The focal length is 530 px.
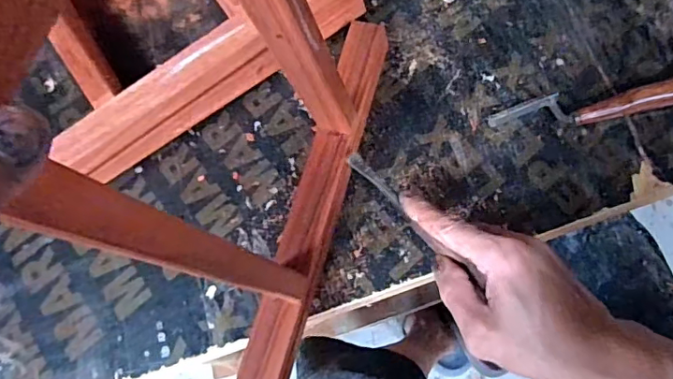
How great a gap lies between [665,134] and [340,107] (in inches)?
10.61

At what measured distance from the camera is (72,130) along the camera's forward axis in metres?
0.449

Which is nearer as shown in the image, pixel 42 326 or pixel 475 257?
pixel 475 257

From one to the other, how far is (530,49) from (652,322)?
31.4 cm

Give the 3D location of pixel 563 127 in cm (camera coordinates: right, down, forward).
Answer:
(19.4, -5.2, 42.1)

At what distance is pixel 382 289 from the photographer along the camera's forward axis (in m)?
0.422

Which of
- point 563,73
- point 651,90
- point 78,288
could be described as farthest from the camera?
point 78,288

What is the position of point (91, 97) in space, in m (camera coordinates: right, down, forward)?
(-0.190, -0.074, 0.457)

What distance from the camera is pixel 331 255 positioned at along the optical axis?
438mm

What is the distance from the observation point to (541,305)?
29.7 cm

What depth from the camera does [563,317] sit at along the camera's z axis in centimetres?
29.7

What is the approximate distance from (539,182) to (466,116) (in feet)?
0.277

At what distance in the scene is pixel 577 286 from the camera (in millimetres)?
318

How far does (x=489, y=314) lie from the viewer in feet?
1.034

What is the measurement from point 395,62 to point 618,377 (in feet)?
1.025

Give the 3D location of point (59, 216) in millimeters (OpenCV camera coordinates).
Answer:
(-81, 8, 175)

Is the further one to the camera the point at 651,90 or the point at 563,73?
the point at 563,73

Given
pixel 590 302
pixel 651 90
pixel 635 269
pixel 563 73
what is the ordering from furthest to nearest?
pixel 635 269 > pixel 563 73 > pixel 651 90 > pixel 590 302

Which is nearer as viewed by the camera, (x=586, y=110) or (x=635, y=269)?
(x=586, y=110)

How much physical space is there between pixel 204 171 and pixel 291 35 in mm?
217

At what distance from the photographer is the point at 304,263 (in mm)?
410

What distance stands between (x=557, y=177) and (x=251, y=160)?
262 mm

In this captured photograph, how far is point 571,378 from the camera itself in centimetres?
29.2
